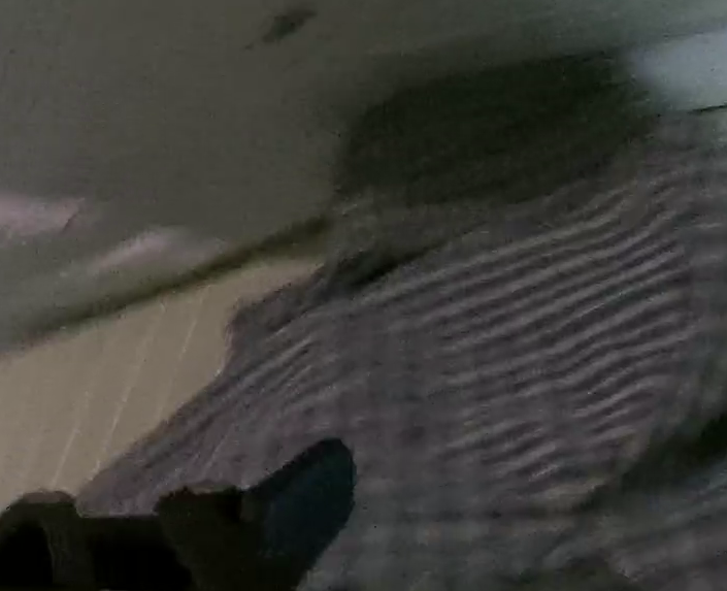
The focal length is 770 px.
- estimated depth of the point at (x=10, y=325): 52 cm
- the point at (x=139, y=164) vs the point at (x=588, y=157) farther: the point at (x=139, y=164)
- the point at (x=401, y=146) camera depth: 34 cm
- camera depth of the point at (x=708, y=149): 24 cm
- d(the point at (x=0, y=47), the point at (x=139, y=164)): 10 cm
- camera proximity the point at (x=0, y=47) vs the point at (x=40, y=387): the point at (x=0, y=47)
